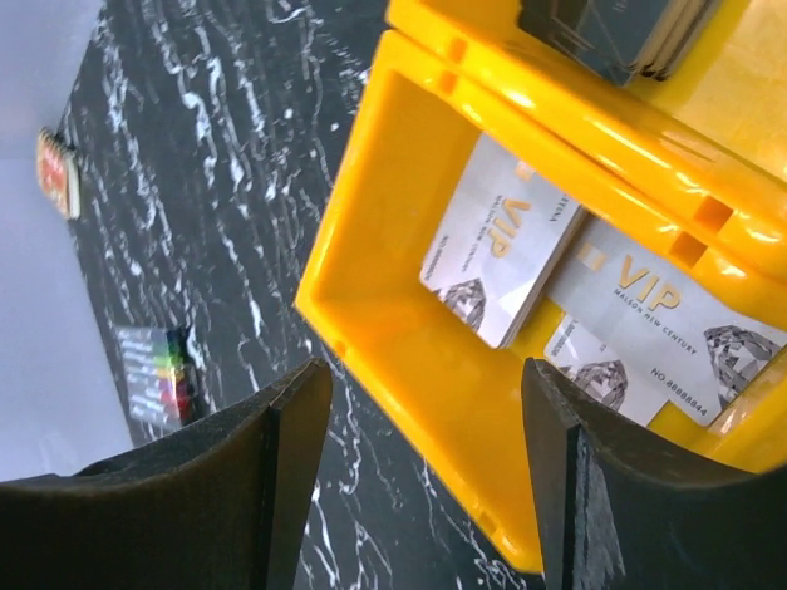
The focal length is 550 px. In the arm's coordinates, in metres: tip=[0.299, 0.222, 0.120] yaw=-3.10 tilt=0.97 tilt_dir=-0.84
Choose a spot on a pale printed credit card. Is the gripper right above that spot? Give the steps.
Pale printed credit card: pixel (511, 219)
Spot straight below the gripper: (600, 314)
Gap right in the picture ≈ -0.029 m
Gap up in the picture ≈ 0.039 m
Picture right, in the arm's axes = (cos(yaw), sin(yaw)) = (cos(-3.10), sin(-3.10)) = (-0.999, -0.042)
Picture up, in the arm's axes = (-sin(yaw), cos(yaw)) = (0.042, -0.999)
Move = gap right × picture right + gap up × picture up = -0.029 × (-0.999, -0.042) + 0.039 × (0.042, -0.999) = (0.031, -0.038) m
New position = tip + move = (0.299, 0.222) + (0.031, -0.038) = (0.330, 0.184) m
Distance to move = √(0.031² + (-0.038)²) = 0.049 m
Lined up (within 0.02 m)? 0.049 ≥ 0.02, so no
